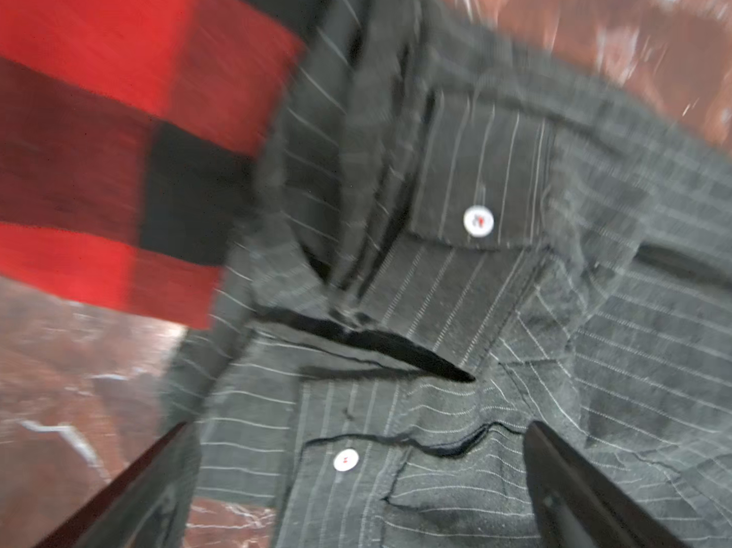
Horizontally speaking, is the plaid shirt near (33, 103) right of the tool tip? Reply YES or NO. NO
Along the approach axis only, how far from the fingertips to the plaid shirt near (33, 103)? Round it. 0.03 m
